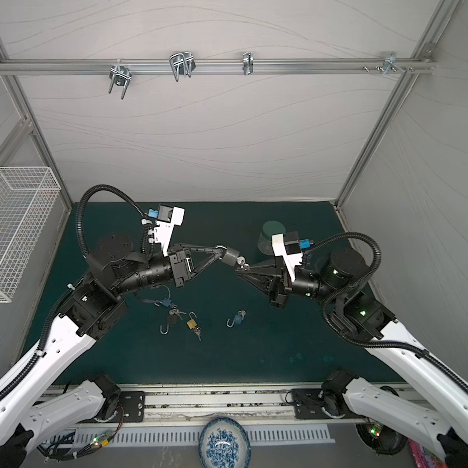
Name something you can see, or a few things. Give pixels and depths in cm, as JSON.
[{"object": "small blue padlock", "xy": [166, 302], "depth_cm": 94.0}, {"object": "blue padlock with keys", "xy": [238, 318], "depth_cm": 90.3}, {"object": "brass padlock with keys", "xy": [192, 324], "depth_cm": 89.2}]
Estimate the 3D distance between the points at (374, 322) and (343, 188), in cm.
85.6
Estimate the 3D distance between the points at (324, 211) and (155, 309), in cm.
82.7
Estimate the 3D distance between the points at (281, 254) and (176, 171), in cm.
70.1
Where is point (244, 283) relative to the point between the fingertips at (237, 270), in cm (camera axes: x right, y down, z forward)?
1.5, 2.5, -0.3
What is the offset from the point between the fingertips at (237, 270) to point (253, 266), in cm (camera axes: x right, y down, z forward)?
3.0, -1.0, -1.4
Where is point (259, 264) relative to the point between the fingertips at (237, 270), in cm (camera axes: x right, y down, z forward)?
4.3, -1.5, -1.5
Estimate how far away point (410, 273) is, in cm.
66.2
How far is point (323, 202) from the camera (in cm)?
124.7
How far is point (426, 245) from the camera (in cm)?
82.2
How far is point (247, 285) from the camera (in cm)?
58.5
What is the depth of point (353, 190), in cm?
119.4
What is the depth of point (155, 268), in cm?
50.2
